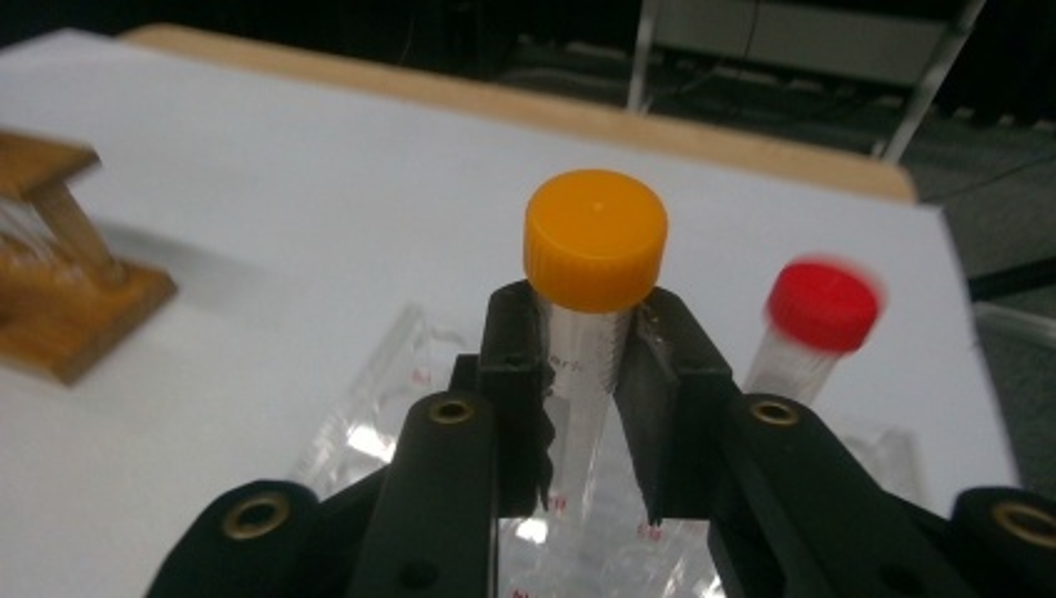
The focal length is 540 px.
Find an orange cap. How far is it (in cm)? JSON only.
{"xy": [596, 218], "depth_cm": 6.4}
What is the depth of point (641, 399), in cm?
8.4
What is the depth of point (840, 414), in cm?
23.9
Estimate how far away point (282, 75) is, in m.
0.529
